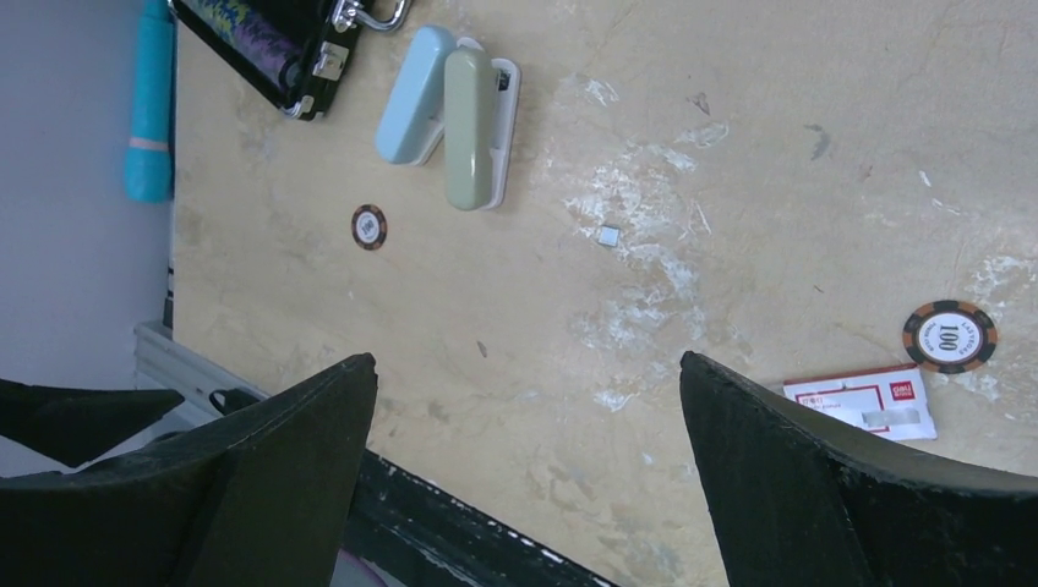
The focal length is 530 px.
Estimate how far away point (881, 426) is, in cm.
29.1
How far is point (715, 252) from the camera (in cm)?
33.2
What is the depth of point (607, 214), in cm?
36.1
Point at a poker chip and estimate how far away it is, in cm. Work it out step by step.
Pixel: (949, 336)
Endpoints: (949, 300), (949, 373)
Size in the image = 373 - 300 = 73 px
Real size ~ 3.9 cm
Distance = focal length * real size / size in the image = 530 * 3.9 / 73 = 28.3 cm
